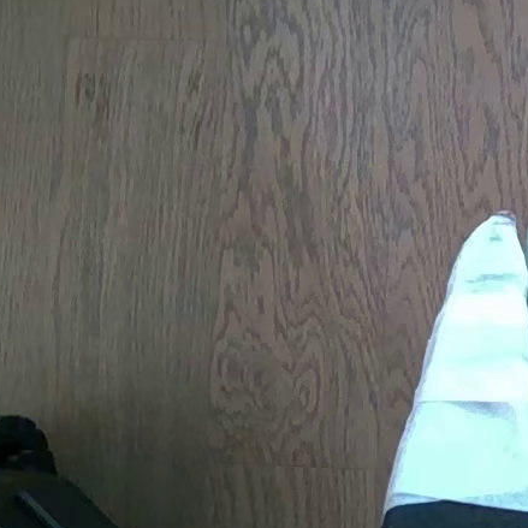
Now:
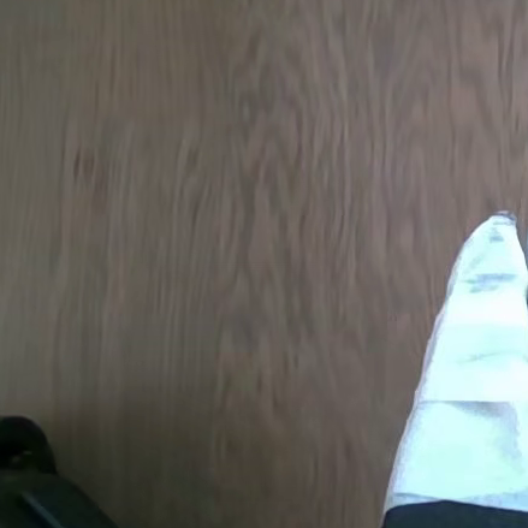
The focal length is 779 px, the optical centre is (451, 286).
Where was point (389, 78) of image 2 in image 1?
[390, 1]
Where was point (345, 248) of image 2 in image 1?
[347, 171]
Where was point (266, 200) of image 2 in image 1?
[267, 123]
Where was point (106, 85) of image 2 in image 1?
[107, 10]
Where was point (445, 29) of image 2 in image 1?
out of view
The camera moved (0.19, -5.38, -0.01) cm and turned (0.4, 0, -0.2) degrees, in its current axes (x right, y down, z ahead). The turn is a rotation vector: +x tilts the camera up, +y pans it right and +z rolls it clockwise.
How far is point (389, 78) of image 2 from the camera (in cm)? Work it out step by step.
In image 1: (390, 1)
Lens distortion: small
Corrected for the turn = (390, 1) rotated by (-0.4, 0, 0.2) degrees = (391, 7)
Parallax in y = 7 - 78 = -71 px
Pixels from centre = 7 - 286 = -279 px
Depth = (focal length · move down - pixels from centre · move ahead) / parallax = (779 · (-5.38) - (-279) · (-0.01)) / (-71) = (-4191.02 - 2.79) / (-71) = -4193.81 / (-71) = 59.1 cm
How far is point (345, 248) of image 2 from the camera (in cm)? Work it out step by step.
In image 1: (347, 171)
Lens distortion: small
Corrected for the turn = (347, 171) rotated by (-0.4, 0, 0.2) degrees = (347, 176)
Parallax in y = 176 - 248 = -72 px
Pixels from centre = 176 - 286 = -110 px
Depth = (focal length · move down - pixels from centre · move ahead) / parallax = (779 · (-5.38) - (-110) · (-0.01)) / (-72) = (-4191.02 - 1.1) / (-72) = -4192.12 / (-72) = 58.2 cm
